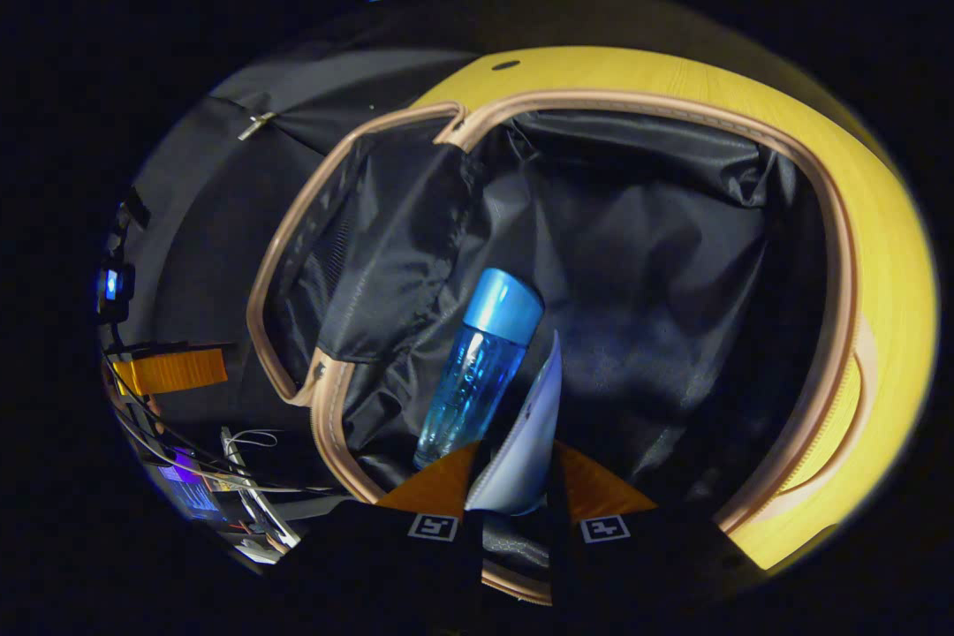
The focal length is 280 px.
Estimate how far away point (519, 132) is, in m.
0.173
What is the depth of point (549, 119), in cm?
15.0
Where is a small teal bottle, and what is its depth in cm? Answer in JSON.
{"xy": [504, 310], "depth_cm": 14.6}
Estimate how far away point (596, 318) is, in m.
0.167
